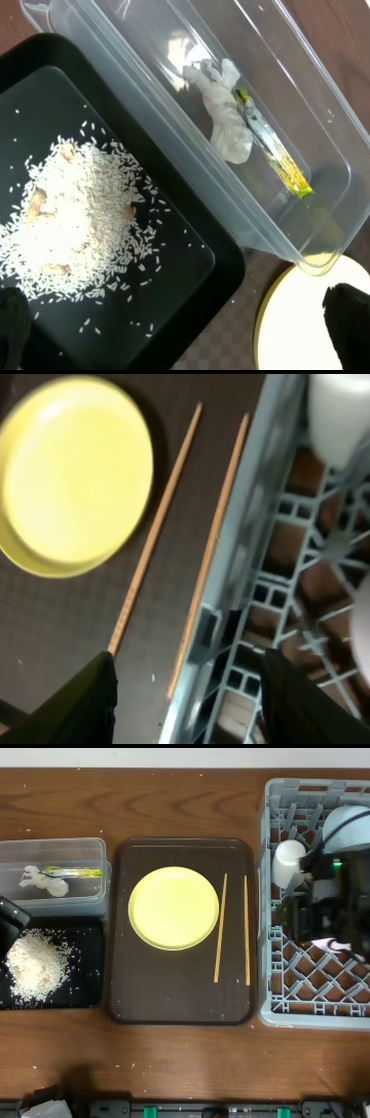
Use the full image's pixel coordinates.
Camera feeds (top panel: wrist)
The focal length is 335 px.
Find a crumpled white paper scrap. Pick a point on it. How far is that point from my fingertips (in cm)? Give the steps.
Where the fingertips would meet: at (170, 304), depth ~ 9.5 cm
Crumpled white paper scrap: at (225, 103), depth ~ 31.4 cm
Ahead = object depth - fingertip depth = 31.4 - 9.5 = 21.9 cm
Right of the fingertips ~ 4.9 cm
Down from the fingertips ~ -11.2 cm
Distance = sqrt(ahead**2 + right**2 + down**2) = sqrt(21.9**2 + 4.9**2 + (-11.2)**2) = 25.1 cm
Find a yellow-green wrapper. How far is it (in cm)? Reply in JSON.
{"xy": [279, 163], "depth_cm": 33.4}
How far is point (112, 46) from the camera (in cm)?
21.7
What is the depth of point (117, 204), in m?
0.30
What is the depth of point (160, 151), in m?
0.29
